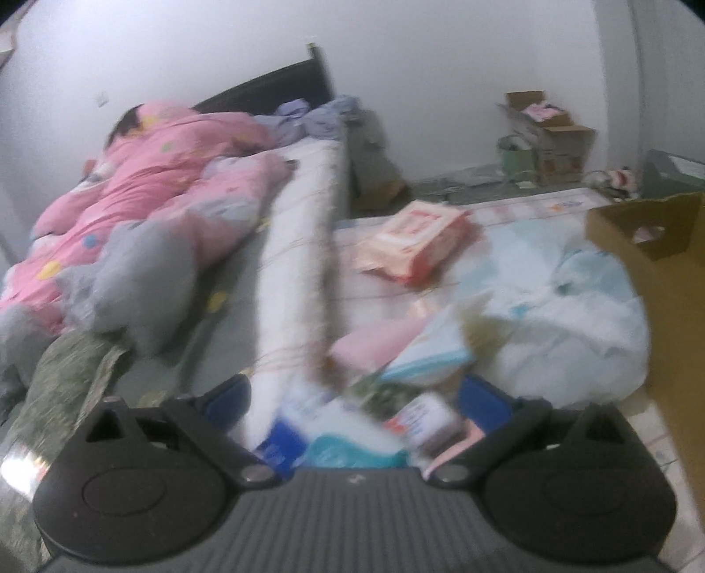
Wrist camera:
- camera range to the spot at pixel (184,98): 1.6 m
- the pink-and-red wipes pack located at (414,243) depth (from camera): 0.5 m
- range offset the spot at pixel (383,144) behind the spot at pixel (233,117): 0.6 m
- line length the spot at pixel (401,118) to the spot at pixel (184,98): 1.4 m
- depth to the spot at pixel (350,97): 1.5 m
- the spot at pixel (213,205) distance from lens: 0.7 m
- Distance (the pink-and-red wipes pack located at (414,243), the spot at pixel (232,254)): 0.4 m
